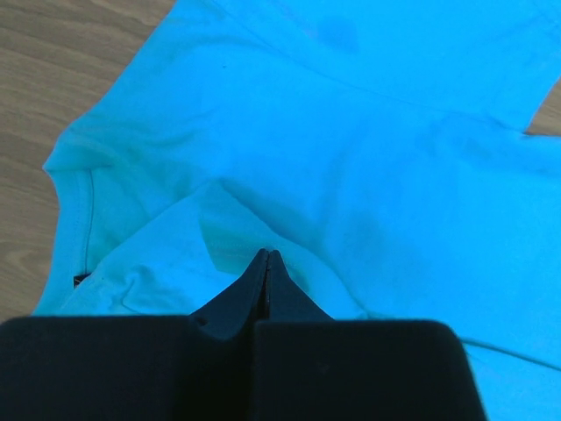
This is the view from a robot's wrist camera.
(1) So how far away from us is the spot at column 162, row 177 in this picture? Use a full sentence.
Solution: The distance between the lens and the spot at column 162, row 177 is 8 inches.
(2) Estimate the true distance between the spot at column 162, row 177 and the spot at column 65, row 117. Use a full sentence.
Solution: The estimated distance from the spot at column 65, row 117 to the spot at column 162, row 177 is 3 inches.
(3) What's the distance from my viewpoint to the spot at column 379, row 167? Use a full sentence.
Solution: In this image, the depth of the spot at column 379, row 167 is roughly 8 inches.
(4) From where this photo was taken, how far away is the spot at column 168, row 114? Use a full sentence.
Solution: Along the camera's viewing axis, the spot at column 168, row 114 is 8 inches out.
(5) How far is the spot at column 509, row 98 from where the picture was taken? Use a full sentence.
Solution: The spot at column 509, row 98 has a depth from the camera of 8 inches.
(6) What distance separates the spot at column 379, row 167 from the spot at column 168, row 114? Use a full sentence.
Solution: The vector from the spot at column 379, row 167 to the spot at column 168, row 114 has a length of 5 inches.
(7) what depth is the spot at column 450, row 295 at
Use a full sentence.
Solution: The camera's distance to the spot at column 450, row 295 comes out to 9 inches.
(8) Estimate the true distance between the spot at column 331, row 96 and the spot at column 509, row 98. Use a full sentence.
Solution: The 3D distance between the spot at column 331, row 96 and the spot at column 509, row 98 comes to 4 inches.
